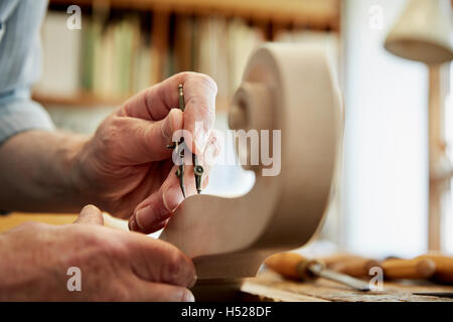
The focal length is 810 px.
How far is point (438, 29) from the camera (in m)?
1.779
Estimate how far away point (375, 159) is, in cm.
291.4
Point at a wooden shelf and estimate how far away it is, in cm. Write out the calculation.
Location: (97, 102)
Edge pixels: (32, 98), (228, 104)
Apparent span = √((228 − 32)² + (104 − 98)²) = 196 px
Real span ≈ 65.0 cm
Depth = focal length × real span ÷ apparent span = 810 × 65.0 ÷ 196 = 268.6 cm
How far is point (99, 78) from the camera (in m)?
2.716
